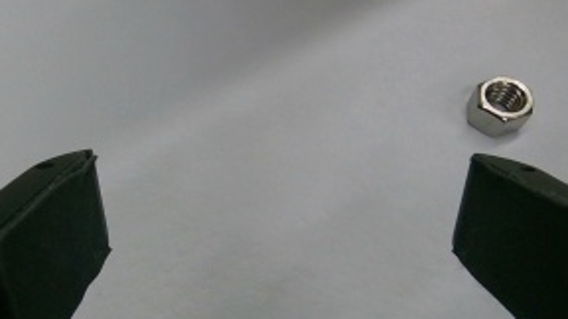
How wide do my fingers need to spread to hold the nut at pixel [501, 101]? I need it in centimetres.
2.3 cm
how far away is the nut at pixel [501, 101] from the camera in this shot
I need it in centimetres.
17.6 cm
